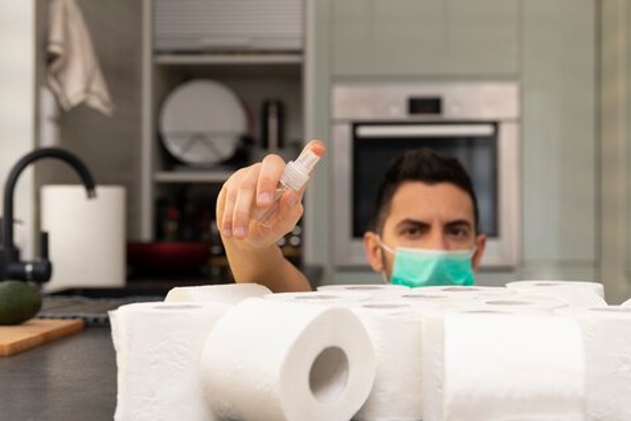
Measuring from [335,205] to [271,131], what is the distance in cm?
53

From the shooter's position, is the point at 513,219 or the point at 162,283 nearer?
the point at 162,283

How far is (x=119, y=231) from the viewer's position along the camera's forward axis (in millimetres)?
2589

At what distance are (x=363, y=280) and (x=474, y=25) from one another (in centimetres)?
94

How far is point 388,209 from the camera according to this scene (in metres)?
1.98

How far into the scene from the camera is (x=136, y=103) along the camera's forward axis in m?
3.50

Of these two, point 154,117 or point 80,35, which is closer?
point 80,35

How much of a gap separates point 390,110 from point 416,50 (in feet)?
0.73

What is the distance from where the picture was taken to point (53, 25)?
8.58 ft

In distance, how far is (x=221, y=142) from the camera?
357 cm

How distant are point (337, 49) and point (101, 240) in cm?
124

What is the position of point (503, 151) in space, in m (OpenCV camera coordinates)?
(0.63, -0.20, 3.33)

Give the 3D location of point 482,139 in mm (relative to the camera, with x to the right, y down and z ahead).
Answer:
(564, -240, 3357)

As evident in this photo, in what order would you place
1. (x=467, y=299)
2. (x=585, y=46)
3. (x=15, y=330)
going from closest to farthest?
(x=467, y=299) < (x=15, y=330) < (x=585, y=46)

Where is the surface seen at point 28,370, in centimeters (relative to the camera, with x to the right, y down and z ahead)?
(-33, 19, 116)

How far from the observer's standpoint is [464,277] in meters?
1.80

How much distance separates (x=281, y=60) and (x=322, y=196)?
524 millimetres

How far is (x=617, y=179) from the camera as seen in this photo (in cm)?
314

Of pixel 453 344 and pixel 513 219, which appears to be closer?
pixel 453 344

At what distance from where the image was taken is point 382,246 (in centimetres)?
192

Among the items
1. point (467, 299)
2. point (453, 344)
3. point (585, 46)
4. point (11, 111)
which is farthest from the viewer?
point (585, 46)

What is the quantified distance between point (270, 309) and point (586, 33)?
2.83 m

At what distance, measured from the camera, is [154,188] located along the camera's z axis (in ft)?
11.8
